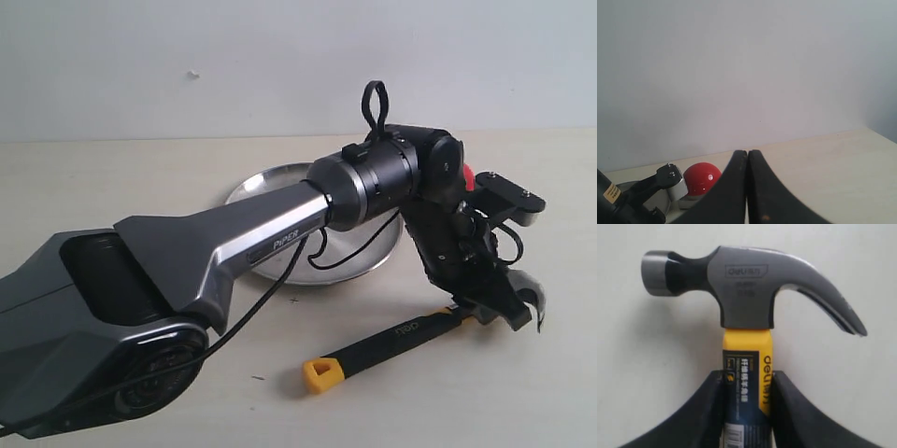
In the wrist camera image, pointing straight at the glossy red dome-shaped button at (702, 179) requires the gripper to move down.
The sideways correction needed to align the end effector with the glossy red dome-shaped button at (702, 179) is 8.5 centimeters left.
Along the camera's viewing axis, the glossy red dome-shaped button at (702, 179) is 47.3 centimeters out.
